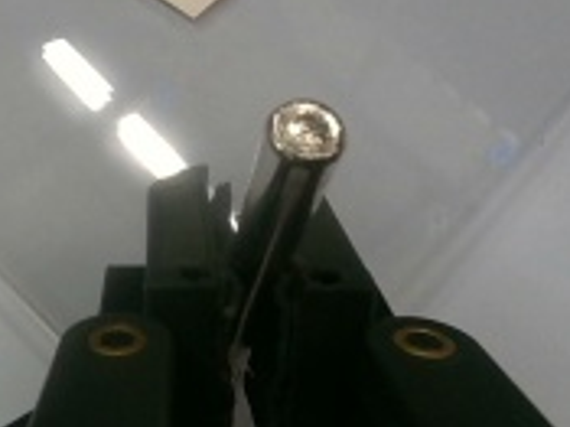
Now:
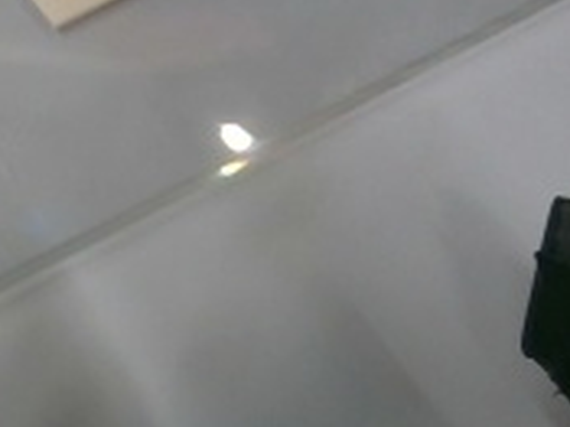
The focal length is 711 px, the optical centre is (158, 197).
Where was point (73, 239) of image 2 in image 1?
out of view
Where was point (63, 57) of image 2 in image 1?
out of view
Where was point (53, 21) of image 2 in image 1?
out of view
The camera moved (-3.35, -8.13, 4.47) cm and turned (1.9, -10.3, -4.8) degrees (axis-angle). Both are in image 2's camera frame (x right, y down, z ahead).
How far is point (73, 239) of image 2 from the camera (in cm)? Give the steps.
Same point in image 1: out of view, so can't triangulate
Estimated depth ≈ 13.7 cm
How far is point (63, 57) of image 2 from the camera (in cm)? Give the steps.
Same point in image 1: out of view, so can't triangulate
Estimated depth ≈ 16.2 cm
